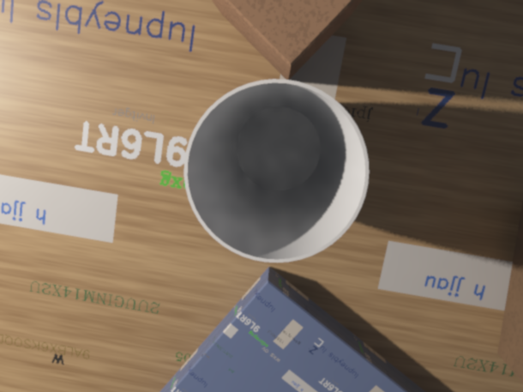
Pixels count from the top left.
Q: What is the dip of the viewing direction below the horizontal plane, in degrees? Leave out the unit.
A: 79
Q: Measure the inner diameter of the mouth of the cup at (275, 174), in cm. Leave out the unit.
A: 6.8
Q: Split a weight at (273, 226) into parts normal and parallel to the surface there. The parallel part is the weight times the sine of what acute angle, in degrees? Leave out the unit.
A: 86
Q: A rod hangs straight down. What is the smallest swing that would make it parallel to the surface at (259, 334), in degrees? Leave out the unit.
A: 90
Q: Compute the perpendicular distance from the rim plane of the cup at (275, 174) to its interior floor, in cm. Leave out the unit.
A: 10.4
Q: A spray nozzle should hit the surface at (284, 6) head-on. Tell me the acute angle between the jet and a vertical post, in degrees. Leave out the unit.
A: 0
